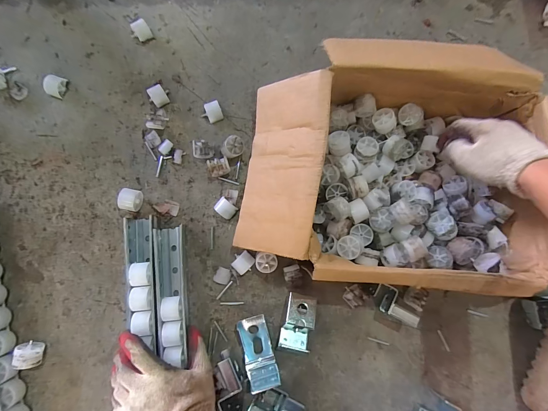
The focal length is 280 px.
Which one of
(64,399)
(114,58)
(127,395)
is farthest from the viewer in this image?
(114,58)

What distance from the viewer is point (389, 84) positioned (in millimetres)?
428

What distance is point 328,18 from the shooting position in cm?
54.4

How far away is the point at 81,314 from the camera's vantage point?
440mm

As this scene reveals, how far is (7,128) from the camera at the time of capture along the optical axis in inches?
18.48

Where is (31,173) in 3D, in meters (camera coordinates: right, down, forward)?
(-0.401, -0.052, 0.458)

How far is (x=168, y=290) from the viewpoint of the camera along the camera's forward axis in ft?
1.475

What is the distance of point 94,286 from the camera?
446 millimetres

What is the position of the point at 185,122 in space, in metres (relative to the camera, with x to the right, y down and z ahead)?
(-0.158, -0.147, 0.495)

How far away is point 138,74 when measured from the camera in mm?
499

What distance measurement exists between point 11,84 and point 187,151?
31.2 centimetres

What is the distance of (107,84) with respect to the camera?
19.23 inches

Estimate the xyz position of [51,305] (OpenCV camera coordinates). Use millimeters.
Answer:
(-354, 159, 441)

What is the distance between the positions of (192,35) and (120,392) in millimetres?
590

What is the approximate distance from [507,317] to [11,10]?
3.359 ft

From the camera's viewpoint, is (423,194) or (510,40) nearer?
(423,194)

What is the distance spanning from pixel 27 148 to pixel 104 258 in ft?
0.732

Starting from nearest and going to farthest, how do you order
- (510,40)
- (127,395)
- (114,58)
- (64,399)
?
(127,395) < (64,399) < (114,58) < (510,40)

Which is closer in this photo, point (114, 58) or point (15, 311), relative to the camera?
point (15, 311)

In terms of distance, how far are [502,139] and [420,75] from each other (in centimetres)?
13.6

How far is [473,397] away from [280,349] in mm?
334

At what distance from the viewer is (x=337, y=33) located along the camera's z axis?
0.540 metres
